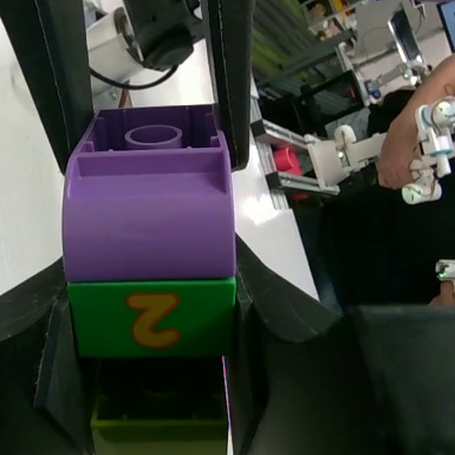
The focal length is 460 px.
1. If the hand sits mid-frame, which side of it, left or right, has more room to spare because of the small green brick at <116, 313>?
A: left
B: right
B
2. Plotting raw top-origin pixel (x, y) centers on a standard y-up chart, which point sits nearer the chart's bottom, the small green brick at <116, 313> or the purple brick at <148, 203>?
A: the small green brick
B: the purple brick
B
3. Which way does the purple brick at <148, 203> travel if it's shoved outward, away from the photo's middle, left or right?
A: left
B: right
A
